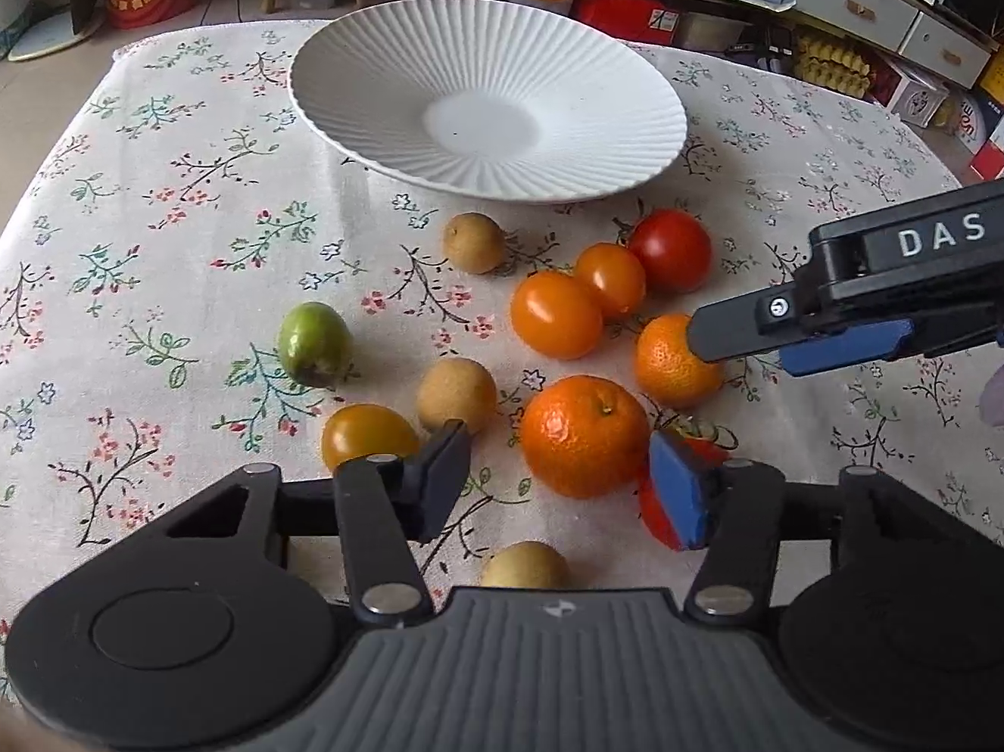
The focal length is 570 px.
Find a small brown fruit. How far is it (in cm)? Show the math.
Position in the image: (475, 242)
Edges: (441, 243), (506, 243)
Size in the image = 506 - 441 = 65 px
Actual size ~ 2.6 cm
Depth = focal length * actual size / size in the image = 570 * 2.6 / 65 = 22.8 cm
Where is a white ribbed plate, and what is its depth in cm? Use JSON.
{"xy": [487, 129], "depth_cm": 29.7}
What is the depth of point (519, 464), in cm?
18.9
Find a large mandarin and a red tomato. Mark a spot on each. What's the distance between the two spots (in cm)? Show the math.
Large mandarin: at (584, 435), depth ~ 16.6 cm
Red tomato: at (669, 250), depth ~ 23.8 cm
Difference across the image ~ 7.4 cm
Depth difference = 23.8 - 16.6 = 7.2 cm
Distance = sqrt(difference across the image**2 + depth difference**2) = sqrt(7.4**2 + 7.2**2) = 10.3 cm
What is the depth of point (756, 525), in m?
0.077
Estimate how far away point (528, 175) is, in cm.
25.1
